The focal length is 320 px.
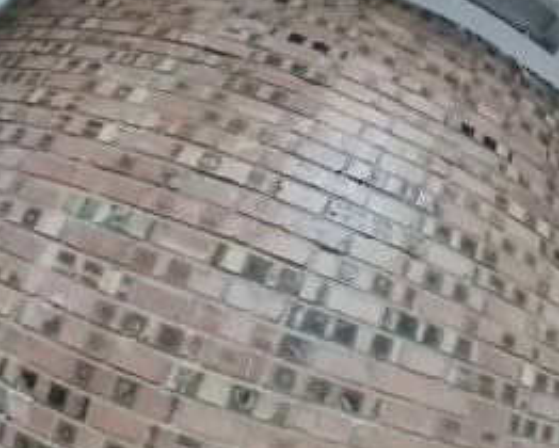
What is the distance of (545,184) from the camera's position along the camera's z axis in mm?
813

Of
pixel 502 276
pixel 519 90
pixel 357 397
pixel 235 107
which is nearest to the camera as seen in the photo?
pixel 357 397

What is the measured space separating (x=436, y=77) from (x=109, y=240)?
0.99 metres

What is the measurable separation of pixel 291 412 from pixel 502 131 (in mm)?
1002

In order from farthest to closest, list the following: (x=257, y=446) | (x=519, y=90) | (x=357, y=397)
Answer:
(x=519, y=90), (x=357, y=397), (x=257, y=446)

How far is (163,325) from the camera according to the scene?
0.60 metres

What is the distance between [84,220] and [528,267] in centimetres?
106.5

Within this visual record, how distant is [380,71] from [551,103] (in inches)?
27.64

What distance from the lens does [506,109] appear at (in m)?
0.93

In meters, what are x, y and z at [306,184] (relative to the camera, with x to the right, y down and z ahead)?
(0.058, -0.088, 0.747)

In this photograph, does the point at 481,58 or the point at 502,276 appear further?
the point at 481,58

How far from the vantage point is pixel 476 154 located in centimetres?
82.9

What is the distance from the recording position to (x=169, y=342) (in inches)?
23.21

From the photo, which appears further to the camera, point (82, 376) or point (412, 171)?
point (412, 171)

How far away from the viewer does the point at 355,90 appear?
889mm

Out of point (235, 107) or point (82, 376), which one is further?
point (235, 107)

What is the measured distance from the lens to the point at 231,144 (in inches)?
31.05

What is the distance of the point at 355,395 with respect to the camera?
0.55m

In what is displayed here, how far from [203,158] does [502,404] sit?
88.7 centimetres

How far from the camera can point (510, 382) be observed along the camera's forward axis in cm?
55.2

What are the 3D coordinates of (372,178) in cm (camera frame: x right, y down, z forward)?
(21.3, -11.4, 76.5)

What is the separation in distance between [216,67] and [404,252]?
0.69 m

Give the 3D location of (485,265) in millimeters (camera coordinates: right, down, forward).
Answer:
(492, 75, 680)
